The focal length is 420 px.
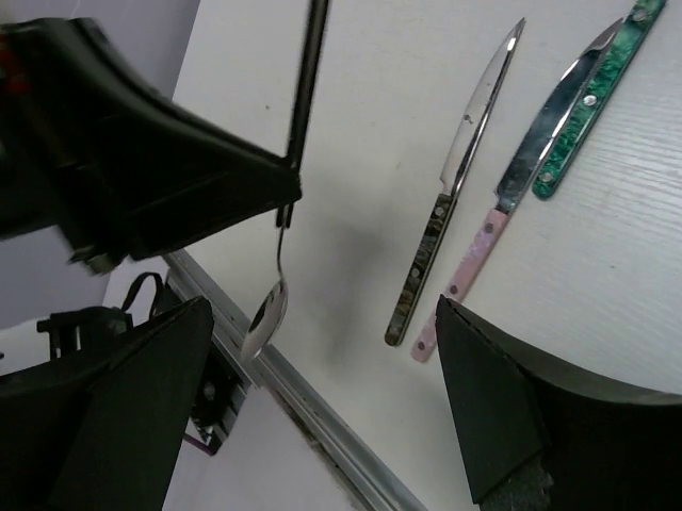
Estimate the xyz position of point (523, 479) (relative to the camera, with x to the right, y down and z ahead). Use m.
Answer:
(0.035, 0.042, 0.080)

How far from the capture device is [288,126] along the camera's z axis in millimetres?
422

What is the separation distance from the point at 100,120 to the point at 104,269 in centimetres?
6.2

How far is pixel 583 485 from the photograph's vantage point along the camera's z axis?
6.4 cm

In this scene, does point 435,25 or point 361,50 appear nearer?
point 435,25

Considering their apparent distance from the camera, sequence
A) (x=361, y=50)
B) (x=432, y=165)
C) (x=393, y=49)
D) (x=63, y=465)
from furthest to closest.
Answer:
(x=361, y=50) → (x=393, y=49) → (x=432, y=165) → (x=63, y=465)

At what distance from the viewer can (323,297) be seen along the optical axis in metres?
0.36

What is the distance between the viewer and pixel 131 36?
23.18 inches

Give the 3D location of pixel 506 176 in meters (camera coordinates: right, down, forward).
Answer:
(0.104, -0.054, 0.262)

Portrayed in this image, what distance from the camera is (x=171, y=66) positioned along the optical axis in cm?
63.7

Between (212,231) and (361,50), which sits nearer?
(212,231)

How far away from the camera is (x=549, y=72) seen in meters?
0.25

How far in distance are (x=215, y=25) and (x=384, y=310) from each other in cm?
46.4

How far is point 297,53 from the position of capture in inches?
16.62

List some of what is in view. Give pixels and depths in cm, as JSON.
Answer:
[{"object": "patterned knife", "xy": [449, 203], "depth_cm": 28.5}, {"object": "green knife", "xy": [591, 97], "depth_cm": 22.9}]

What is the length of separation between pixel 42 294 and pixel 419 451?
0.66 metres

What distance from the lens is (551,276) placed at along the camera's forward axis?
0.790ft

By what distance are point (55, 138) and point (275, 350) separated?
28.1 centimetres
